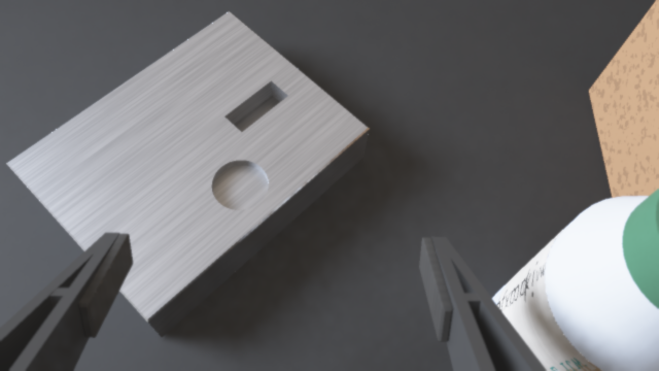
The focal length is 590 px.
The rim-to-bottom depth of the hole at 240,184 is 0.4 centimetres.
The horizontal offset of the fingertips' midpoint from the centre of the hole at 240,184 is 3.7 centimetres.
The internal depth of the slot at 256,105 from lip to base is 0.9 centimetres.
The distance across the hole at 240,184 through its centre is 1.8 centimetres.
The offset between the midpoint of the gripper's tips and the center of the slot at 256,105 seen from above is 6.6 centimetres.
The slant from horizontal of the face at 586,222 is 65 deg.
